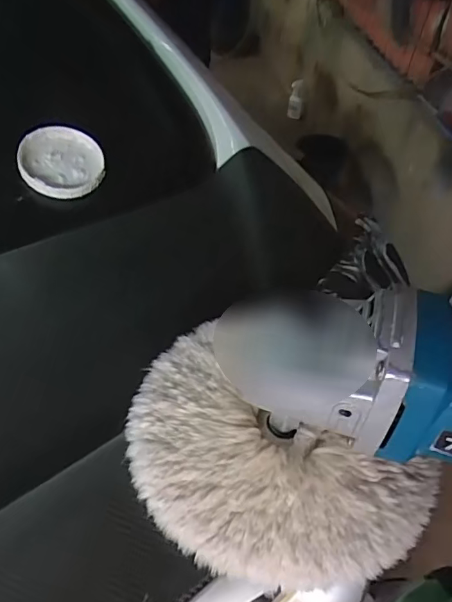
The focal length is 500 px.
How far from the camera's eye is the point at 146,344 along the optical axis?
639 mm

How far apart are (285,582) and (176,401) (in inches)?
5.58

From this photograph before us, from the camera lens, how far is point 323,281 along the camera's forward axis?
0.519 metres

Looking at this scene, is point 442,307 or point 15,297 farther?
point 15,297

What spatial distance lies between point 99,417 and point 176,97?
477 mm

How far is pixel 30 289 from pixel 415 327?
18.74 inches

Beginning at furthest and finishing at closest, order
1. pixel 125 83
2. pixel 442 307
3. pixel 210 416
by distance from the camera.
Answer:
pixel 125 83 > pixel 210 416 > pixel 442 307

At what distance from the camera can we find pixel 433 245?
1588mm

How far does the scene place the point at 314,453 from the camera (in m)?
0.353

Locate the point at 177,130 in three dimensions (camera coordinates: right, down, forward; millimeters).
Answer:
(-76, -269, 787)

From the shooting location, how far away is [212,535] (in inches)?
12.24

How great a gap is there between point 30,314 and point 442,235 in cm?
136.7

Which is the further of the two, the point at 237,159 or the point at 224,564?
the point at 237,159

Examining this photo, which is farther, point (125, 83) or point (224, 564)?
point (125, 83)

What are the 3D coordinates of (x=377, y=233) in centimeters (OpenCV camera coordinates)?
(19.8, -8.8, 65.0)

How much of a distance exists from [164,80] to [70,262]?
1.112 ft

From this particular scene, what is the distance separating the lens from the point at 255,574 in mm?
302

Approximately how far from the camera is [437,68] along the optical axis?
6.663 ft

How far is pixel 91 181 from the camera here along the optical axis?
22.80 inches

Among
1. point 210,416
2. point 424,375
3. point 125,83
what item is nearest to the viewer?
point 424,375

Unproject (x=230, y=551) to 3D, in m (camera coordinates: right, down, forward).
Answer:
(0.003, 0.156, 0.305)

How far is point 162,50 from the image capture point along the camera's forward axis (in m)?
0.735

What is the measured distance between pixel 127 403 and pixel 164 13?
142.4cm
